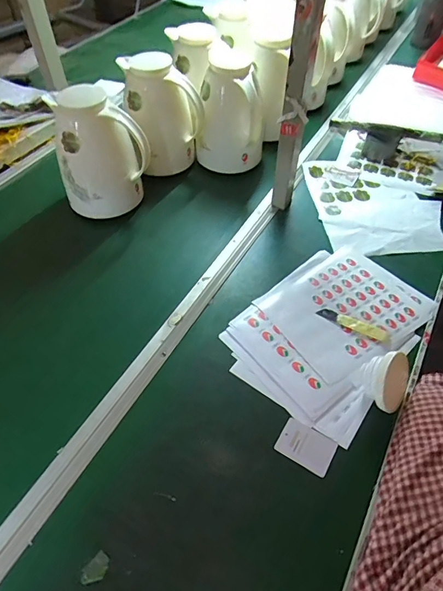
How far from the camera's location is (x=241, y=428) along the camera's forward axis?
1.805 feet

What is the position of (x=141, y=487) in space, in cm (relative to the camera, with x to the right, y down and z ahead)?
(-9.7, 23.5, 50.5)

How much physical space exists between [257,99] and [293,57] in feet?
0.521

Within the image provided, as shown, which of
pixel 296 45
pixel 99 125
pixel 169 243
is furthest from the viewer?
pixel 169 243

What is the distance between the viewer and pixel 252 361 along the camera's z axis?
61.5 centimetres

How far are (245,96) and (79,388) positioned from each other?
2.449ft

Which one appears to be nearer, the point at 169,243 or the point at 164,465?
the point at 164,465

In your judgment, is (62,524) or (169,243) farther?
(169,243)

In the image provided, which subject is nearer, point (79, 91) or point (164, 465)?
point (164, 465)

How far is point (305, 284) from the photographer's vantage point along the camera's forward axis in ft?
2.345

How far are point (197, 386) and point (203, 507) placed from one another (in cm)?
15.9

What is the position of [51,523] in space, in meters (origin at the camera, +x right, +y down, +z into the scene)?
(-0.197, 0.265, 0.480)

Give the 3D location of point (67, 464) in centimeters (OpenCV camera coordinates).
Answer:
(-19.2, 21.1, 51.5)

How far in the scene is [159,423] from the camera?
0.557m

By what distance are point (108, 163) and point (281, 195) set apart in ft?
1.134

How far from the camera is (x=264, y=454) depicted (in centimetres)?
52.9

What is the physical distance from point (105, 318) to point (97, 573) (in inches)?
24.20

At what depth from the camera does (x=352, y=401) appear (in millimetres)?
575

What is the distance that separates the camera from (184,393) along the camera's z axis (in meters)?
0.586

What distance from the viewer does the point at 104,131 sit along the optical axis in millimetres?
706

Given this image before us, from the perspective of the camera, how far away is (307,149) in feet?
3.950

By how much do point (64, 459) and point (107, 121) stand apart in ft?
1.752

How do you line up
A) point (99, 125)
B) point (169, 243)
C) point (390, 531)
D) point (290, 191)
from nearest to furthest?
point (390, 531)
point (99, 125)
point (290, 191)
point (169, 243)
